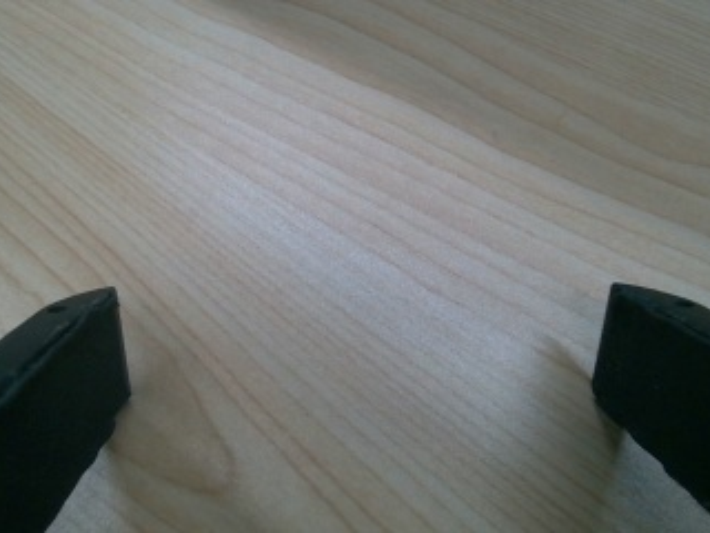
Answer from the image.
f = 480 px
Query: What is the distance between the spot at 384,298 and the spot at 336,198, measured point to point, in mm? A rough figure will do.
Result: 29 millimeters.
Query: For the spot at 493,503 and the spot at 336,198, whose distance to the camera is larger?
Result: The spot at 336,198.
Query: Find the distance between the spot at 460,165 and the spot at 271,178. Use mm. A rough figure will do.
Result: 49 millimeters.
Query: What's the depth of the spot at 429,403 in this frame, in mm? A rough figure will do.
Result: 100 millimeters.
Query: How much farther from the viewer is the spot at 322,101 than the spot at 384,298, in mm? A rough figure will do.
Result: 25 millimeters.
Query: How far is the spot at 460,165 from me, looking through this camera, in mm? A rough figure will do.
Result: 127 millimeters.
